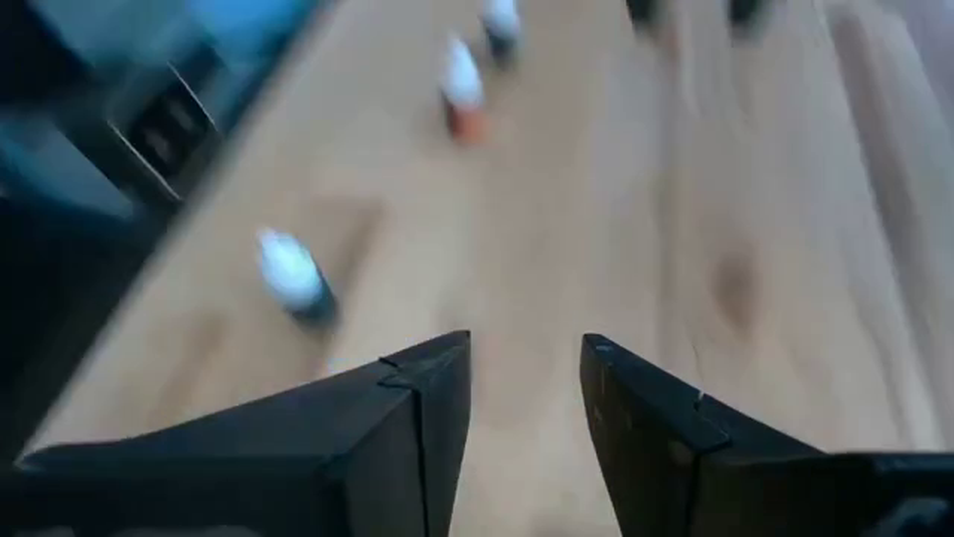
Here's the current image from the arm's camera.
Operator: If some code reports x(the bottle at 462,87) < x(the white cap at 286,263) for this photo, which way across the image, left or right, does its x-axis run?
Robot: left
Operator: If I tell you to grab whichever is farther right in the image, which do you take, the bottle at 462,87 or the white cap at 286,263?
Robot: the bottle
